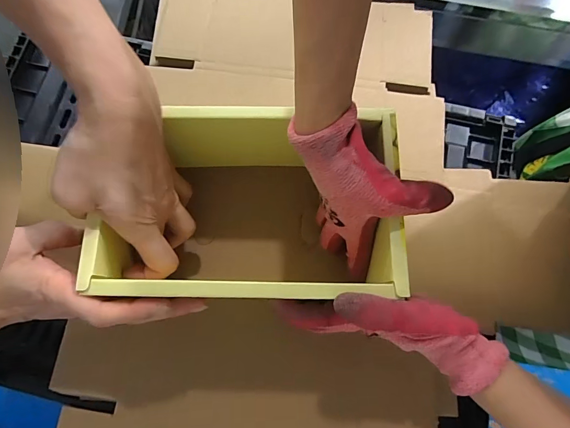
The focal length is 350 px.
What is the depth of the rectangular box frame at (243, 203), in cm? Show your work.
Edge pixels: (84, 229), (405, 229)
Actual span: about 27.9 cm
Apparent span = 405 - 84 = 321 px
Distance = focal length * actual span / apparent span = 350 * 27.9 / 321 = 30.4 cm
